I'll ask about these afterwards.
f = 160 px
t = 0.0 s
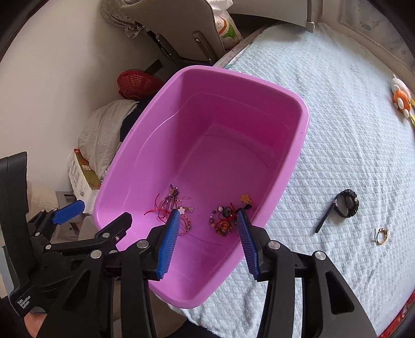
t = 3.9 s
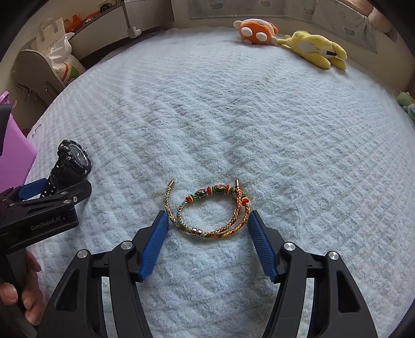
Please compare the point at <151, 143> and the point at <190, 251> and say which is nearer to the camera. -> The point at <190, 251>.
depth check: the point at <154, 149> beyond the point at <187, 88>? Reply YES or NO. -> NO.
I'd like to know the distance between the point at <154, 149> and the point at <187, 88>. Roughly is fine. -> Around 12 cm.
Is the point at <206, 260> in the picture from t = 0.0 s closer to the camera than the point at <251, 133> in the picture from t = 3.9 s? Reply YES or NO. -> NO.
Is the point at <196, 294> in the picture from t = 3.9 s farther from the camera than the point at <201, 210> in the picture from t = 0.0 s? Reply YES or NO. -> NO.
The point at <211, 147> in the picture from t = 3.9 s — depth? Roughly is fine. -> Around 15 cm.
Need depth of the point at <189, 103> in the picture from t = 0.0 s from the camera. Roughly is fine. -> Around 32 cm.
